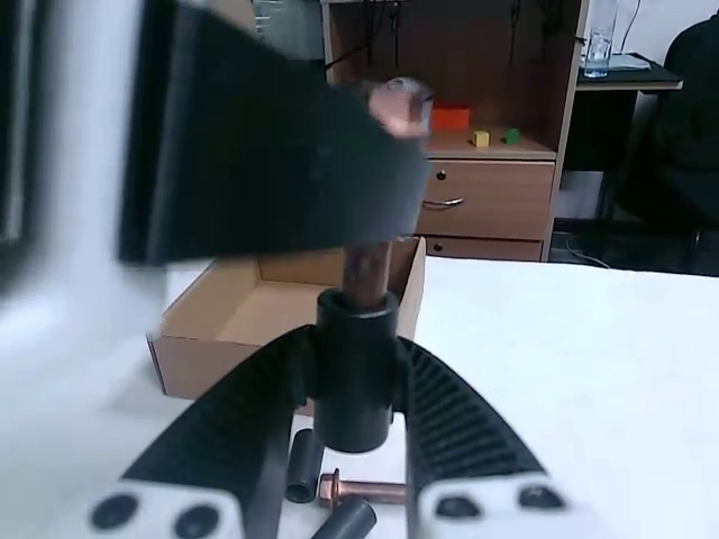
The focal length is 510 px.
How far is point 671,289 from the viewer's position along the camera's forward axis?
388 mm

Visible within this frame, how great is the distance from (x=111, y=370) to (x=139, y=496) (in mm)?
304

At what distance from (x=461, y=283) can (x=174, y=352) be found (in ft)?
0.747

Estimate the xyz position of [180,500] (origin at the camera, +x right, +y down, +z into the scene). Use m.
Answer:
(-0.026, 0.035, 0.075)

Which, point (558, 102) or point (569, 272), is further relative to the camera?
point (558, 102)

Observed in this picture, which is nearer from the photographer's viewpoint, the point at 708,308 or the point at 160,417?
the point at 160,417

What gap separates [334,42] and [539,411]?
0.892 metres

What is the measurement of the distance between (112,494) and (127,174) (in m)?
0.049

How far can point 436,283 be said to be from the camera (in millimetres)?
417

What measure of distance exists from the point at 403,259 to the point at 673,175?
126.7cm

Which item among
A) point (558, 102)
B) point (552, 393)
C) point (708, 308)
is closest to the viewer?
point (552, 393)

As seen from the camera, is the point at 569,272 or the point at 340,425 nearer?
the point at 340,425

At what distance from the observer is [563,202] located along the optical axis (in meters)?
1.606

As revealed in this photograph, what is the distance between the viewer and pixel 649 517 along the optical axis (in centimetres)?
23.1

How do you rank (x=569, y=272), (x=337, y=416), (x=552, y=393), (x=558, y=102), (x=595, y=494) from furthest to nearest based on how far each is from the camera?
(x=558, y=102)
(x=569, y=272)
(x=552, y=393)
(x=595, y=494)
(x=337, y=416)

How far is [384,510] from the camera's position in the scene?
24.1cm

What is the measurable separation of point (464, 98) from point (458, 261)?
2.845 feet

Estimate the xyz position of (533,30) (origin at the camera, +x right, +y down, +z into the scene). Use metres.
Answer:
(0.376, -0.487, 1.078)

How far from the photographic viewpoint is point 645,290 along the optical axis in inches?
15.36

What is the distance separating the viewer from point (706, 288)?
386 millimetres

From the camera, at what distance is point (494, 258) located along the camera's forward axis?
1.091 m

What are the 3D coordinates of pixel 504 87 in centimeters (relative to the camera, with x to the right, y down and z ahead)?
(34.3, -39.9, 116.5)

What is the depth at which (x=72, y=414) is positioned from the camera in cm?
31.2
